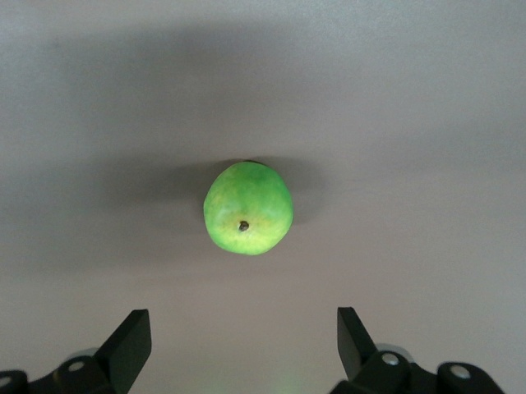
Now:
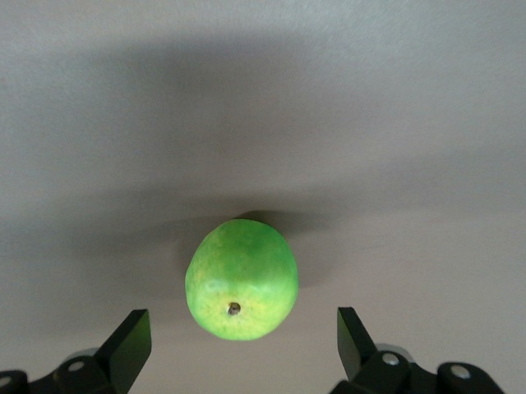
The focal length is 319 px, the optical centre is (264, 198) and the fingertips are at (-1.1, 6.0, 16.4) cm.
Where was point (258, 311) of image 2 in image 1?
[263, 226]
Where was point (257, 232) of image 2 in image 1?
[261, 170]
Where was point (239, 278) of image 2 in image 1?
[249, 200]
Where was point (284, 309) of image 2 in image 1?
[283, 228]
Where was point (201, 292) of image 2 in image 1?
[219, 212]
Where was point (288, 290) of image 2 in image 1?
[285, 212]
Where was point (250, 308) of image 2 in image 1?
[256, 224]
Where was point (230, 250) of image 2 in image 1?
[241, 180]
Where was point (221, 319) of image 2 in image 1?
[233, 234]
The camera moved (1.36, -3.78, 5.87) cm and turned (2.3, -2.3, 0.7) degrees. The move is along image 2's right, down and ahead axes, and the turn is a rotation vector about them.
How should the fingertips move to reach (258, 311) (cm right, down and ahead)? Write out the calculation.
Match in image 1: (263, 226)
Lens distortion: small
With the camera's turn undone = (263, 226) rotated by (-2.3, 2.3, -0.7) degrees = (276, 239)
Disparity in y = 239 - 311 = -72 px
Pixels from centre = 239 - 198 = 41 px
Depth = (focal length * move down - pixels from centre * move ahead) / disparity = (319 * (-3.78) - 41 * 5.87) / (-72) = (-1205.82 - 240.67) / (-72) = -1446.49 / (-72) = 20.1 cm
Right of the camera = (x - centre x) * depth / focal length = (258 - 264) * 20.1 / 319 = -0.4 cm
Down from the camera = (y - centre y) * depth / focal length = (311 - 198) * 20.1 / 319 = 7.1 cm
From the fingertips = (right, down, depth) - fingertips = (-0.4, 7.1, 20.1) - (-1.1, 6.0, 16.4) = (0.7, 1.1, 3.7) cm
Between the fingers? no
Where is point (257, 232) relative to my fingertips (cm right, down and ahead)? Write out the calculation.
Match in image 1: (261, 170)
Lens distortion: small
With the camera's turn undone = (261, 170) rotated by (-2.3, 2.3, -0.7) degrees = (274, 183)
Disparity in y = 183 - 232 = -49 px
Pixels from centre = 183 - 198 = -15 px
Depth = (focal length * move down - pixels from centre * move ahead) / disparity = (319 * (-3.78) - (-15) * 5.87) / (-49) = (-1205.82 - (-88.05)) / (-49) = -1117.77 / (-49) = 22.8 cm
Right of the camera = (x - centre x) * depth / focal length = (257 - 264) * 22.8 / 319 = -0.5 cm
Down from the camera = (y - centre y) * depth / focal length = (232 - 198) * 22.8 / 319 = 2.4 cm
From the fingertips = (right, down, depth) - fingertips = (-0.5, 2.4, 22.8) - (-1.1, 6.0, 16.4) = (0.6, -3.6, 6.4) cm
Between the fingers? no
